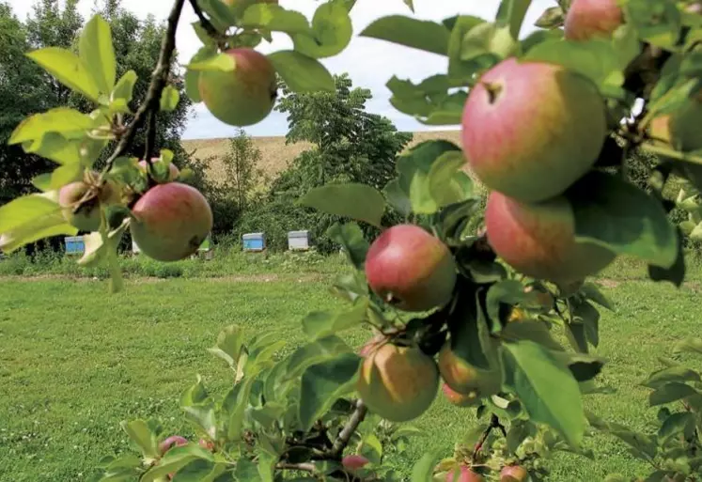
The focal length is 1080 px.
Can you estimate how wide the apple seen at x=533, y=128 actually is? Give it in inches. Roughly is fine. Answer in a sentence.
To fit around the apple seen at x=533, y=128, the fingers should spread 3 inches.

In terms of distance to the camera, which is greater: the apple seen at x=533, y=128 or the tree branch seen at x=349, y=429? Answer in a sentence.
Comparing the tree branch seen at x=349, y=429 and the apple seen at x=533, y=128, the more distant object is the tree branch.

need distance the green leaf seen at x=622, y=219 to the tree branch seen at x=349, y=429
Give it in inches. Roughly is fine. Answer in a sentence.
The estimated distance from the tree branch seen at x=349, y=429 to the green leaf seen at x=622, y=219 is 14 inches.

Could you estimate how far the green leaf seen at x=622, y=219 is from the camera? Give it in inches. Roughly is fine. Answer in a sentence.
The green leaf seen at x=622, y=219 appears at a camera distance of 22 inches.

